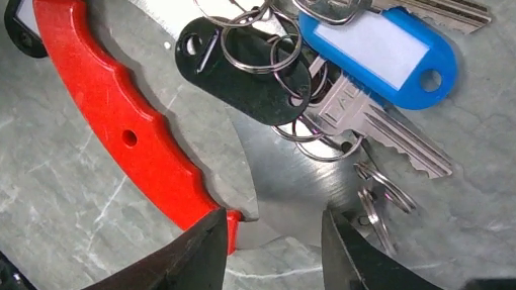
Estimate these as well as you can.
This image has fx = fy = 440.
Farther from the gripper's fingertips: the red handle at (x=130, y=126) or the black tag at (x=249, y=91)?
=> red handle
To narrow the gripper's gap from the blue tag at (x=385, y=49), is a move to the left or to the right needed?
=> right
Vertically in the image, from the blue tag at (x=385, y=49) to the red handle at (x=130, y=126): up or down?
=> down
